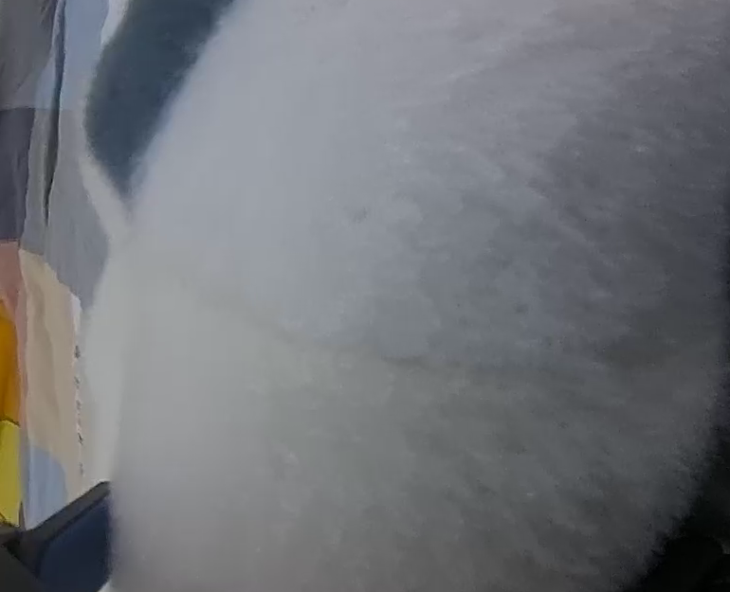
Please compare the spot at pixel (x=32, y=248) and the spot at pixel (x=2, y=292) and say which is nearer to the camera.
spot at pixel (x=32, y=248)

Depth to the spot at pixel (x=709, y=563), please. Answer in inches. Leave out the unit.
3.1

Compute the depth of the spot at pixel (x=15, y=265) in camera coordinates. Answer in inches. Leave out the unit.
31.5

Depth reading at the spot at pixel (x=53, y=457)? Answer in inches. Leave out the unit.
29.6

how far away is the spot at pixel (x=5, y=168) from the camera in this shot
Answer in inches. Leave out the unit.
29.4

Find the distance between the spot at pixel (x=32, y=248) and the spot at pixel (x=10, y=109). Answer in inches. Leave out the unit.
6.7

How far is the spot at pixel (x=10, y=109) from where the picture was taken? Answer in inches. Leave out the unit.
28.6

